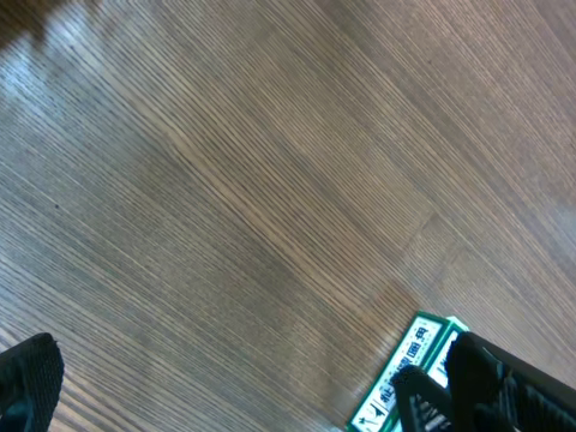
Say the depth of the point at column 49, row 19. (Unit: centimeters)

About 19.1 centimeters from the camera.

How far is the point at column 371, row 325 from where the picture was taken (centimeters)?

About 26.5 centimeters.

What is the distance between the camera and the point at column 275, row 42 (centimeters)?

It's about 23.9 centimeters away.

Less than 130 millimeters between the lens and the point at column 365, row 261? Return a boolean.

false

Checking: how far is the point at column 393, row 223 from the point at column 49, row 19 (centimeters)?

That's roughly 23.6 centimeters.

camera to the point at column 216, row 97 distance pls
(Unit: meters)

It's roughly 0.225 meters from the lens.

